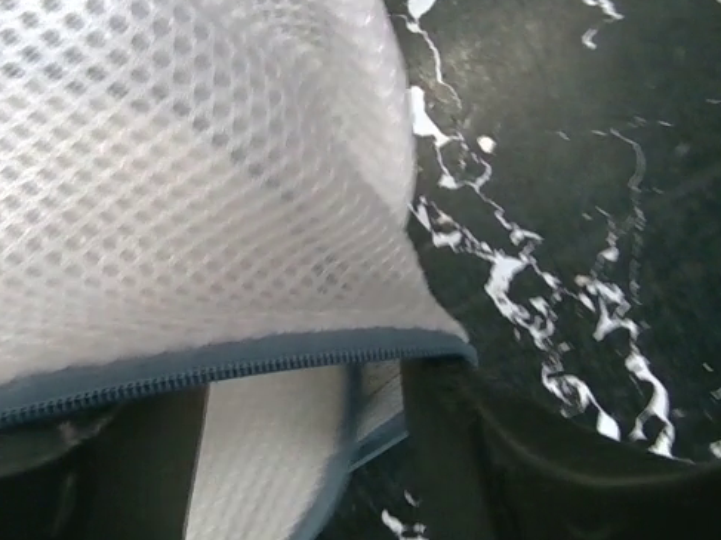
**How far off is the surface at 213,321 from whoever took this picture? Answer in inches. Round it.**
4 inches

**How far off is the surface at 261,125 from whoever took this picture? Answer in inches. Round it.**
4 inches

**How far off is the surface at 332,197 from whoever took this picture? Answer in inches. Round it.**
5 inches

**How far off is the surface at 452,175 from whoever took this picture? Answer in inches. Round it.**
7 inches

